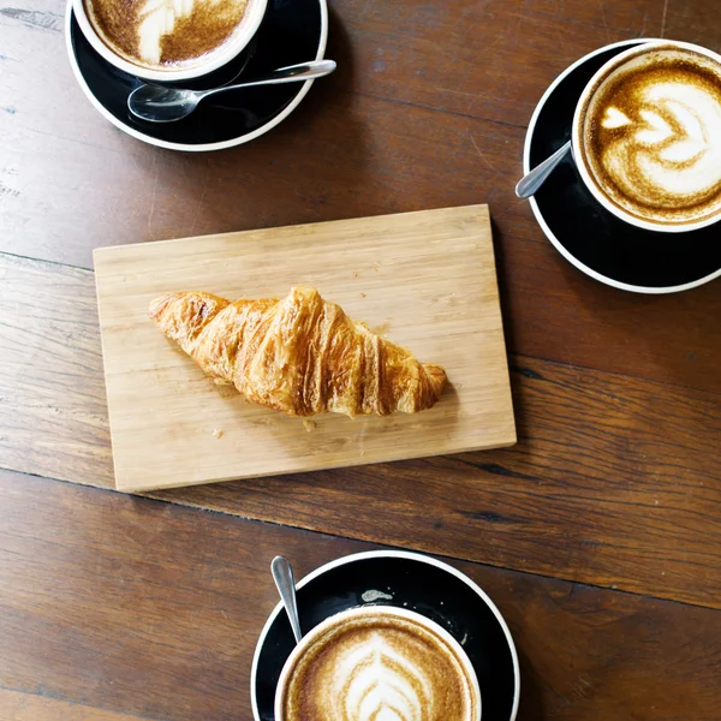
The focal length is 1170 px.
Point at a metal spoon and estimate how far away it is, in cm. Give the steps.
Location: (190, 99)
Edge pixels: (127, 108), (334, 65)
Apparent span = √((334 − 127)² + (108 − 65)²) = 211 px
True span ≈ 11.8 cm
Distance from the camera = focal length × true span / apparent span = 1170 × 11.8 / 211 = 65.4 cm
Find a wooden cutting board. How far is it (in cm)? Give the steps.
Location: (347, 270)
Edge pixels: (106, 382), (499, 310)
Apparent span = √((499 − 106)² + (382 − 310)²) = 400 px
True span ≈ 23.3 cm
Distance from the camera = focal length × true span / apparent span = 1170 × 23.3 / 400 = 68.2 cm
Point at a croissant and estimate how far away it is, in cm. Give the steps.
Location: (297, 355)
Edge pixels: (150, 314), (439, 393)
Apparent span = √((439 − 150)² + (393 − 314)²) = 300 px
True span ≈ 16.5 cm
Distance from the camera = focal length × true span / apparent span = 1170 × 16.5 / 300 = 64.3 cm
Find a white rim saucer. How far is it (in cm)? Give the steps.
Location: (387, 555)
Edge pixels: (267, 620), (498, 611)
Apparent span = √((498 − 267)² + (620 − 611)²) = 231 px
True span ≈ 13.1 cm
Distance from the camera = focal length × true span / apparent span = 1170 × 13.1 / 231 = 66.4 cm
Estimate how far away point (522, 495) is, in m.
0.70
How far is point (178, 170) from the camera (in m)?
0.70
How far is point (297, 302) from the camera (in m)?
0.64
